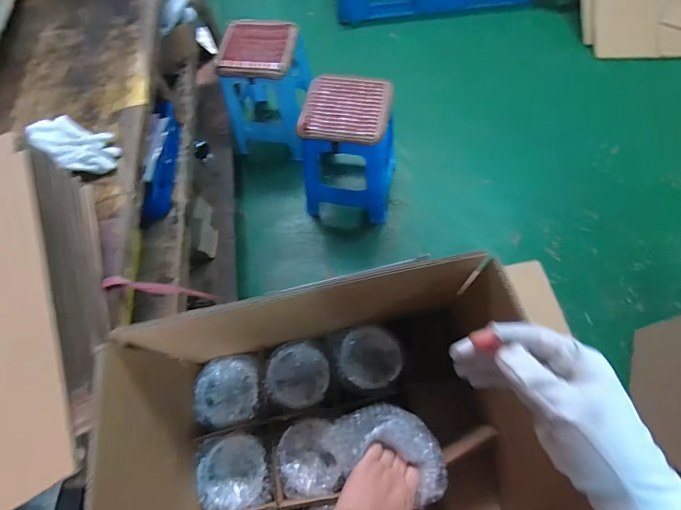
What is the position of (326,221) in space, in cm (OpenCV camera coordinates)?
(-5.7, -13.8, 145.2)

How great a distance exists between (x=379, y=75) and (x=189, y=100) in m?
1.46

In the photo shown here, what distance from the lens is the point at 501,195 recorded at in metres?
1.56

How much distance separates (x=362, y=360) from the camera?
0.58 m

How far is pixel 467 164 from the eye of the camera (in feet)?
5.80

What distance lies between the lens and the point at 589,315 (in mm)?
1244

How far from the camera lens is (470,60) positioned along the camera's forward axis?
5.702 feet

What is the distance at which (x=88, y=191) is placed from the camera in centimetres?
65.1

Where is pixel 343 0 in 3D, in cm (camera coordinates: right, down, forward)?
(1.5, -135.6, 187.5)

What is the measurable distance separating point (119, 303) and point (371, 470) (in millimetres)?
468

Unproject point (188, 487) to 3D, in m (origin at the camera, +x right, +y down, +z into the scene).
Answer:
(-0.212, 0.323, 0.490)

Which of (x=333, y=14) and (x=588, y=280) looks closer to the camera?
(x=588, y=280)

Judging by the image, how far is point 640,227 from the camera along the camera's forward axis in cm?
138.1

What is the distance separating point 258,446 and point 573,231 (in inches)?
56.42

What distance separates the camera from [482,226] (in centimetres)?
161.1

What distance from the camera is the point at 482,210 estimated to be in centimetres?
162.7

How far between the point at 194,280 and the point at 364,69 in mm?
1724

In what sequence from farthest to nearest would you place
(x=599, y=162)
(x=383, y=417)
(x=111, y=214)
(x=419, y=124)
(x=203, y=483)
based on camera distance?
1. (x=419, y=124)
2. (x=599, y=162)
3. (x=111, y=214)
4. (x=203, y=483)
5. (x=383, y=417)

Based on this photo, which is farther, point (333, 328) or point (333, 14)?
point (333, 14)

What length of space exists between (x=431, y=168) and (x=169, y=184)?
138.8 cm

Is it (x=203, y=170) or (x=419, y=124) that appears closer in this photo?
(x=203, y=170)

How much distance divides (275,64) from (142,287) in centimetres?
100.0

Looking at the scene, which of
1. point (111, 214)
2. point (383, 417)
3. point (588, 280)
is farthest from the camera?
point (588, 280)
